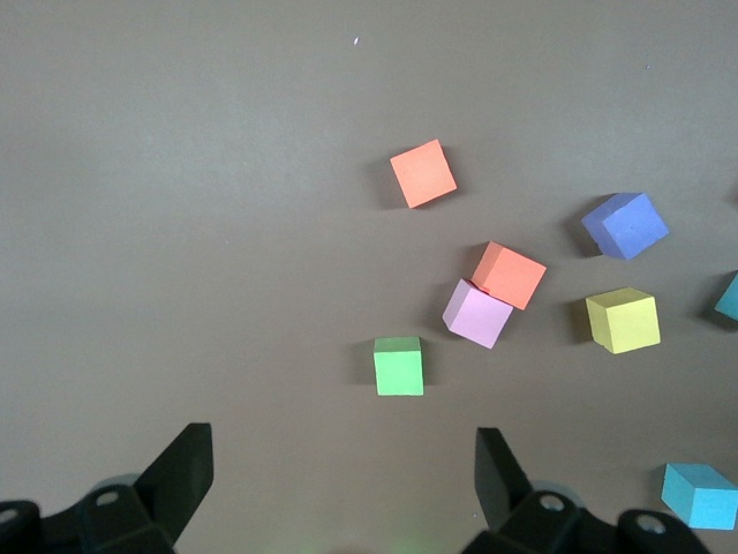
Q: Would pushing the blue block located at (626, 224) to the left, as seen from the camera, move it toward the orange block located at (421, 167)?
A: yes
Q: To find the yellow block located at (624, 317) in the image after spotting the purple block located at (475, 316), should I look left or right?
A: right
Q: Sorting the blue block located at (626, 224) and the purple block located at (475, 316) by pixel x in ascending order, which comes first, the purple block located at (475, 316) or the blue block located at (626, 224)?
A: the purple block
Q: In an unmirrored copy of the camera image, which side of the yellow block located at (624, 317) would the orange block located at (421, 167) appear on: right or left?
A: left
